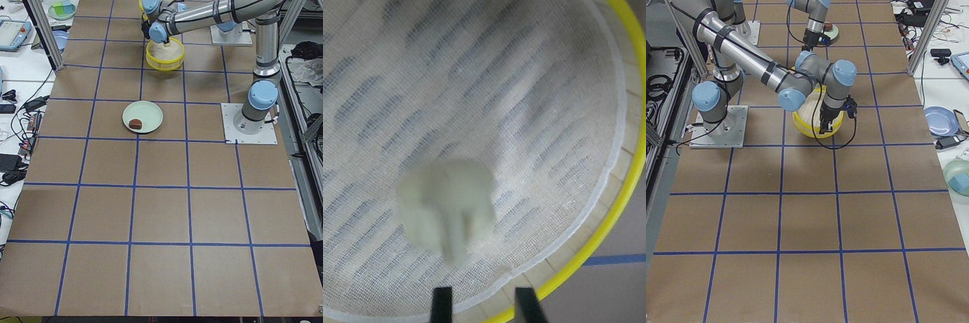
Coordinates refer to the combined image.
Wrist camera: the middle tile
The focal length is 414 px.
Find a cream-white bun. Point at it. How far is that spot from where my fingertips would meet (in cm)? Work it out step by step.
Where the fingertips would meet: pixel (483, 313), depth ≈ 16.0 cm
Cream-white bun: pixel (448, 205), depth ≈ 22.0 cm
Ahead = object depth - fingertip depth = 22.0 - 16.0 = 6.0 cm
Right of the fingertips ≈ -1.4 cm
Down from the fingertips ≈ -3.6 cm
Straight-line distance = sqrt(ahead^2 + right^2 + down^2) = sqrt(6.0^2 + (-1.4)^2 + (-3.6)^2) = 7.1 cm
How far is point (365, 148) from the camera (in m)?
0.20
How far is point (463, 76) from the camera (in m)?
0.20
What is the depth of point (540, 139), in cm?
23.7
